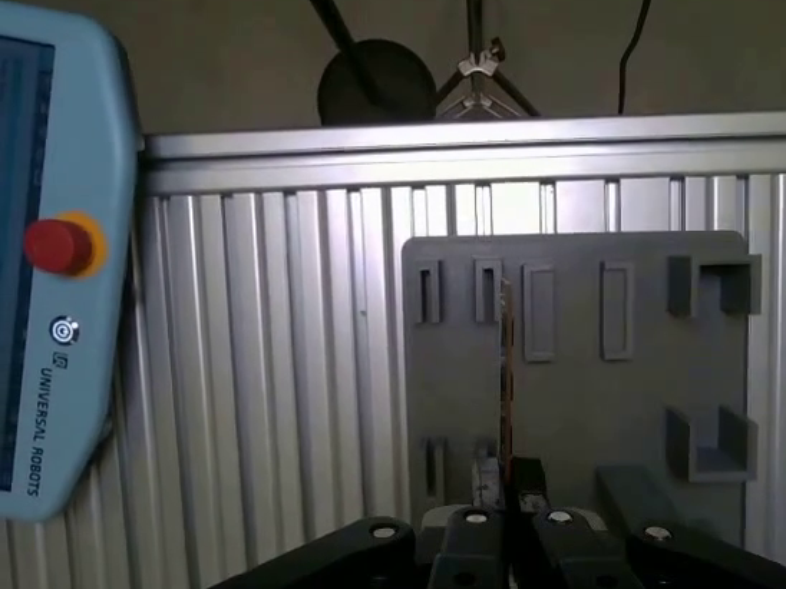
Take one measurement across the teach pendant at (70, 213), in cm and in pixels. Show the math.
Actual span ≈ 27.4 cm
Edges: (70, 15), (70, 495)
Apparent span = 495 − 15 = 480 px
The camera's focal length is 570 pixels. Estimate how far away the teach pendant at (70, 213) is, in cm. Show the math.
Depth = focal length × actual span / apparent span = 570 × 27.4 / 480 = 32.5 cm
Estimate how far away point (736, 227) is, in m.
0.344
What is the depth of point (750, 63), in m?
1.182
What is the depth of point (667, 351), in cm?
34.3
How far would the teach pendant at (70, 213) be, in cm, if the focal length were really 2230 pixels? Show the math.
Depth = focal length × actual span / apparent span = 2230 × 27.4 / 480 = 127.3 cm
